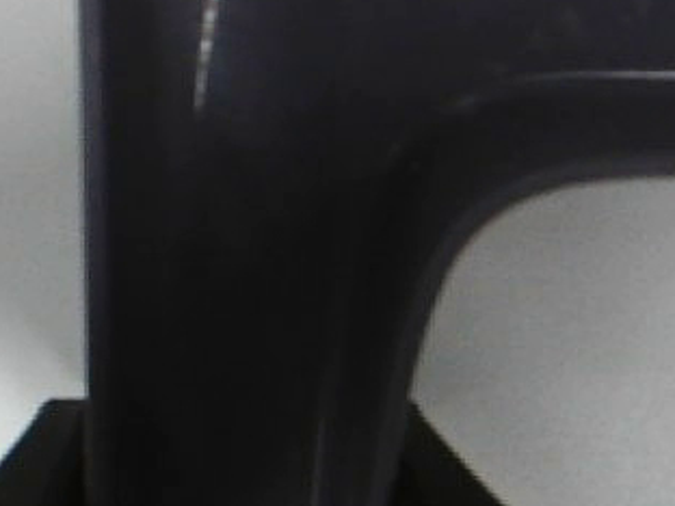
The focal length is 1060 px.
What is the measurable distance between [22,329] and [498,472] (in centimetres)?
6.7

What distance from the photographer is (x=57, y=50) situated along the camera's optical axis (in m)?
0.126

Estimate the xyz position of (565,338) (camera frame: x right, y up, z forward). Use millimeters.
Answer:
(29, -11, 141)

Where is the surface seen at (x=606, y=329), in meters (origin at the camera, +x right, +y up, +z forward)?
(0.034, -0.010, 0.140)

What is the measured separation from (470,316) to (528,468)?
24 mm

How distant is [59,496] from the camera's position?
0.093 meters

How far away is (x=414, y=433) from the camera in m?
0.110

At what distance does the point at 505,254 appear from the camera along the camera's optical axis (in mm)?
136

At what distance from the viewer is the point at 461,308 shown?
0.458ft

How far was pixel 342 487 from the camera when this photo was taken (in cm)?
11.8

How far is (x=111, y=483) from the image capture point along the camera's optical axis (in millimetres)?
116

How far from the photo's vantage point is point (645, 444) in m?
0.147

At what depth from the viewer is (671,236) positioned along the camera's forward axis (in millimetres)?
135

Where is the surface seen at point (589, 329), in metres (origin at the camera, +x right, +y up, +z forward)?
(0.032, -0.010, 0.140)
